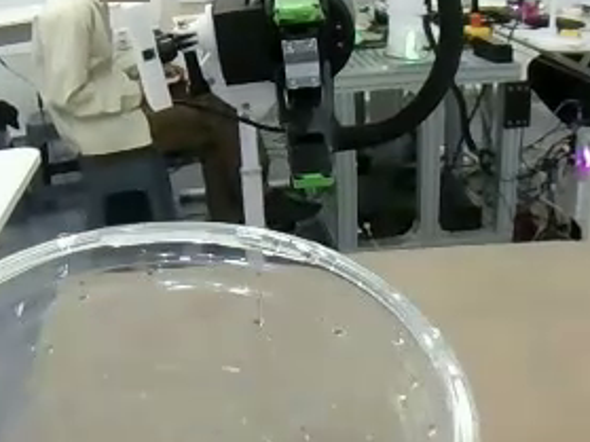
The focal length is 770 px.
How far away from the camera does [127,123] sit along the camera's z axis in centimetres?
222.0

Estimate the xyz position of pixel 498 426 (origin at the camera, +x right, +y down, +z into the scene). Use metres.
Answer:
(0.157, 0.150, 0.553)

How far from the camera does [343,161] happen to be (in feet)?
7.394

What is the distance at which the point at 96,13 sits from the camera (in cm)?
216.2

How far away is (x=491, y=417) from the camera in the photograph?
562mm

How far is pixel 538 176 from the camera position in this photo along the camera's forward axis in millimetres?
2641

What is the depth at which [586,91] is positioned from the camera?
97.05 inches

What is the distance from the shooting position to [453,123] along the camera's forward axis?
7.662 ft

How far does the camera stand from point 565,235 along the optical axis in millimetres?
2607

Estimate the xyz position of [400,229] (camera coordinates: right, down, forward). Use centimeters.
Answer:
(36.5, 2.5, 262.6)

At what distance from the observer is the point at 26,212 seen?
9.619ft

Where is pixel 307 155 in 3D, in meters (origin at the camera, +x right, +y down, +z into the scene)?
(0.008, -0.038, 0.440)
